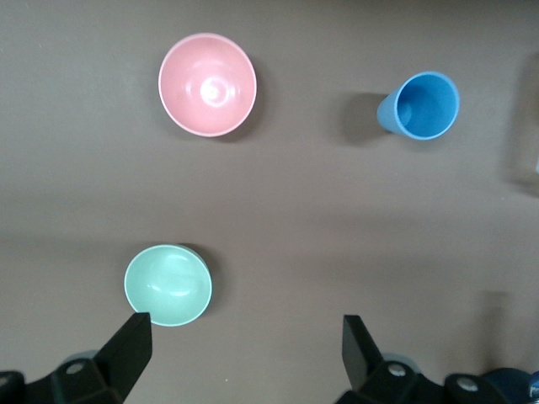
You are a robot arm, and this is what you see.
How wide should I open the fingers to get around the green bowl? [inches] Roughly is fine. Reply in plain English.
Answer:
Maybe 5 inches.
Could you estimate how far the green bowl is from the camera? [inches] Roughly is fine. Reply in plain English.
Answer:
It's 22 inches away.
